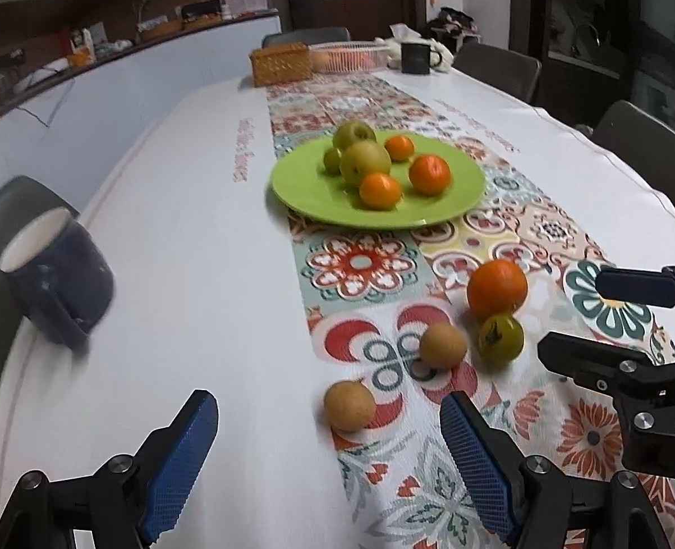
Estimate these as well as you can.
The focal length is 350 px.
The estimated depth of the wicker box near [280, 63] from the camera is 776 millimeters.
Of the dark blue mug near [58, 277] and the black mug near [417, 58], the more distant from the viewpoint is the black mug.
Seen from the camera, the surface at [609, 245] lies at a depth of 274 millimeters.
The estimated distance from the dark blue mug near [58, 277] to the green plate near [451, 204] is 327 millimeters.
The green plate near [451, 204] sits 294 millimeters from the camera.
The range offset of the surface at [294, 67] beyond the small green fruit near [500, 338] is 616 millimeters.
